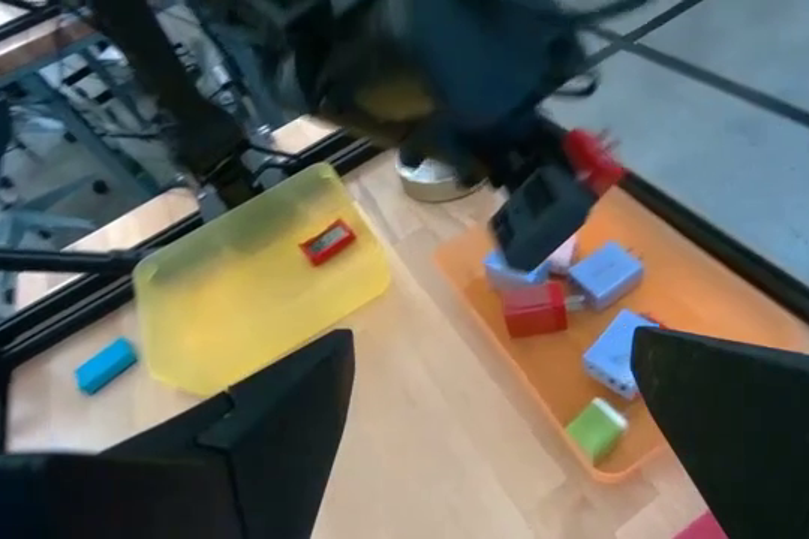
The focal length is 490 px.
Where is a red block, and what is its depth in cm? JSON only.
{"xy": [535, 312], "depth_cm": 43.3}
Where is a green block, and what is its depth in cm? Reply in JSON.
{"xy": [597, 427], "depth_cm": 37.1}
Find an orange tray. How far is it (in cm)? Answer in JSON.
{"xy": [567, 397], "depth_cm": 41.9}
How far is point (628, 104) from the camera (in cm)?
193.5
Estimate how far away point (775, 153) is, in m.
1.62
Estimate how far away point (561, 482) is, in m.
0.38
